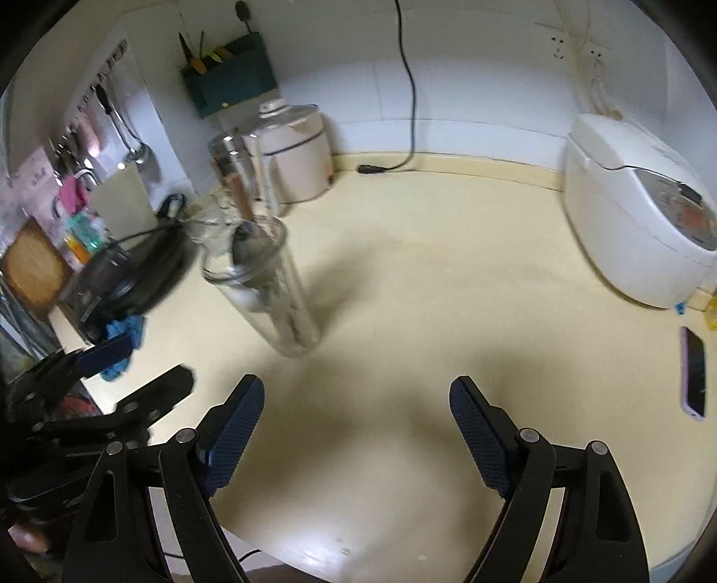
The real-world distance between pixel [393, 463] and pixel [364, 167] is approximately 58.1 centimeters.
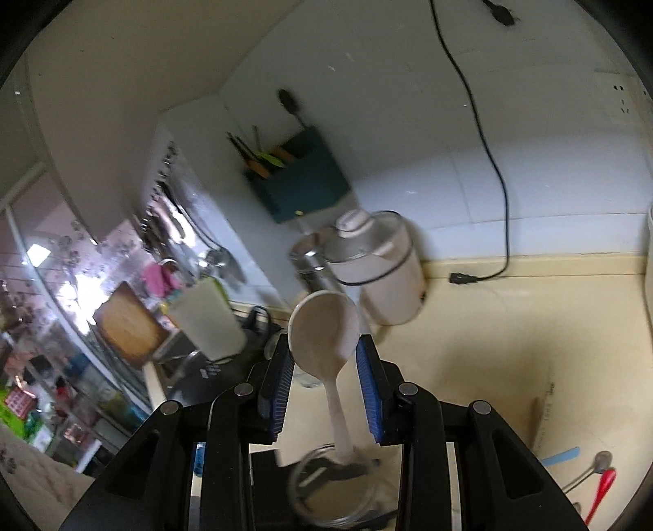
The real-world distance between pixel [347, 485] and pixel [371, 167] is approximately 55.3 centimeters.
